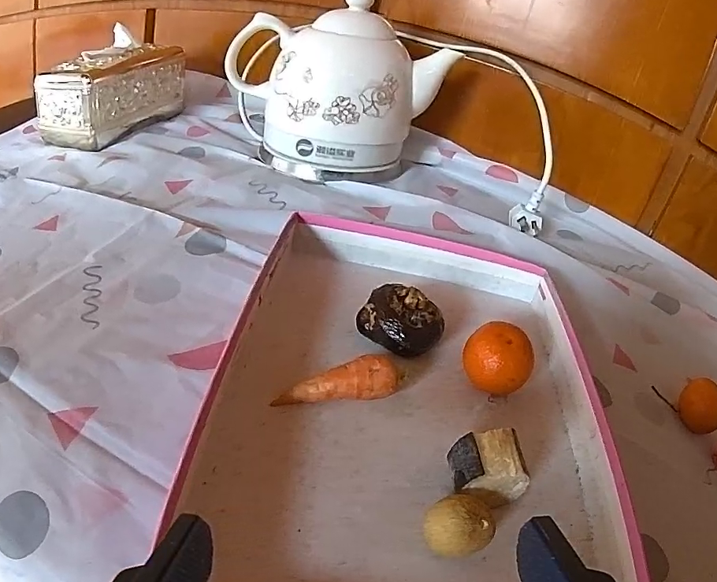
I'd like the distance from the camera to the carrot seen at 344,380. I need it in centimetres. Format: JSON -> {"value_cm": 22.6}
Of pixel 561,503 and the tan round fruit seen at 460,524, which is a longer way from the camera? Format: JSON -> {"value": "pixel 561,503"}
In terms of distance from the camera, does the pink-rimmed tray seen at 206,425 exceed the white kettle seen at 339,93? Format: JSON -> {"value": false}
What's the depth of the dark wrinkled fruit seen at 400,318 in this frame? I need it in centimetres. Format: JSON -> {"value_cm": 26.3}
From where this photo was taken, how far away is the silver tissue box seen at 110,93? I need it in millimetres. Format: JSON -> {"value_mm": 470}
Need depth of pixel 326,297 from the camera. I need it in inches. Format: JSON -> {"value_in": 12.0}
